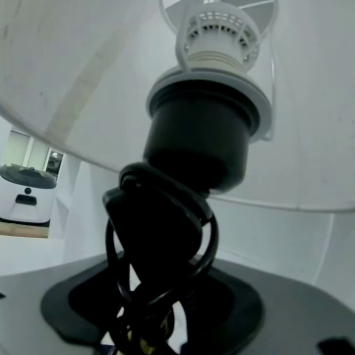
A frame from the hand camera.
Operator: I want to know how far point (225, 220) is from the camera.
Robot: 417mm.
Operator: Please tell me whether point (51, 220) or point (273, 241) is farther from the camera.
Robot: Point (51, 220).
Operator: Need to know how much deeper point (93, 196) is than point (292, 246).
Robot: 196mm.
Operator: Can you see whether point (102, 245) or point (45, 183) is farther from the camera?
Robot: Point (45, 183).
